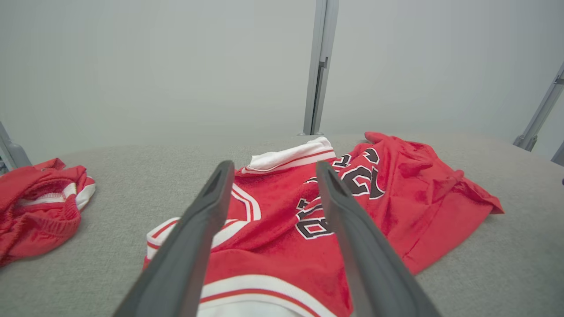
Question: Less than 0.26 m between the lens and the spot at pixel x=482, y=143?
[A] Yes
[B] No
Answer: B

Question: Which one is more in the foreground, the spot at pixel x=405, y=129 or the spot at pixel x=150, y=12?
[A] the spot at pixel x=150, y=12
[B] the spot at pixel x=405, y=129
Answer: A

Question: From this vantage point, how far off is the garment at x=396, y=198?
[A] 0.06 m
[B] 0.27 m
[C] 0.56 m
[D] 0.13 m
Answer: B

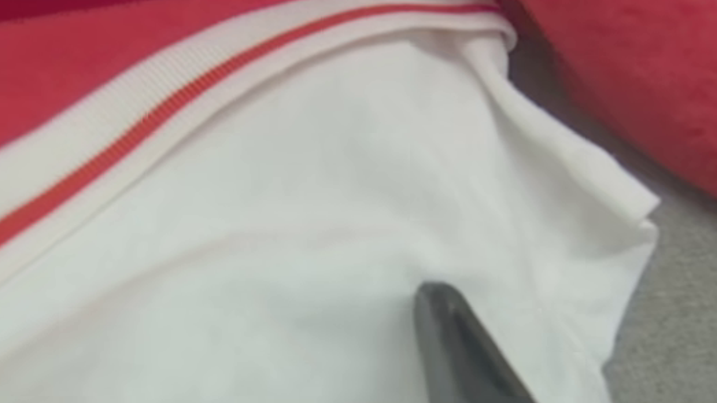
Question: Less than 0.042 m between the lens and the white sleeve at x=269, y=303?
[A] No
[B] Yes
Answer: A

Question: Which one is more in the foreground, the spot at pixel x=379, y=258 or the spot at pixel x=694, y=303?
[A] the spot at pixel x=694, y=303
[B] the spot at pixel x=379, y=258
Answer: B

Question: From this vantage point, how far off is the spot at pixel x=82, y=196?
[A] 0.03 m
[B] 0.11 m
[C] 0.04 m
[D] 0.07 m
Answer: B

